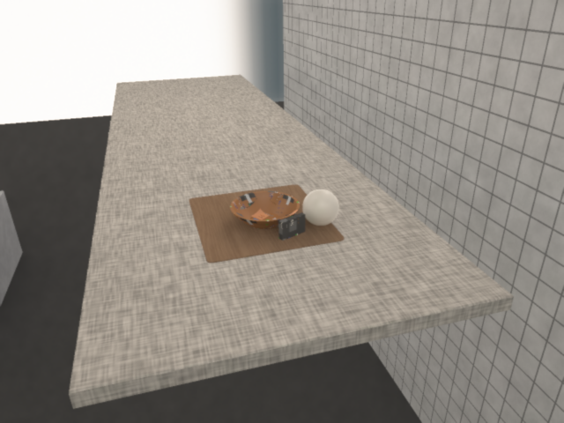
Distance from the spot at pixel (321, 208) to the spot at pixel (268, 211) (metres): 0.130m
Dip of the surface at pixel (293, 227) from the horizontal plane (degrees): 90°
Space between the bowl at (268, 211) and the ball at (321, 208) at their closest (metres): 0.005m
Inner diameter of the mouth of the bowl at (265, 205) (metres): 0.119m
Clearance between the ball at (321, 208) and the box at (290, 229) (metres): 0.009m
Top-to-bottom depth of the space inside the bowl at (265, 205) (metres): 0.031m
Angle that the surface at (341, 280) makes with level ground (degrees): 0°
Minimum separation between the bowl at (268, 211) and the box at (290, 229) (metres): 0.005m
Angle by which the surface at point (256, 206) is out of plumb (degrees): 48°
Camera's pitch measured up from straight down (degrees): 64°
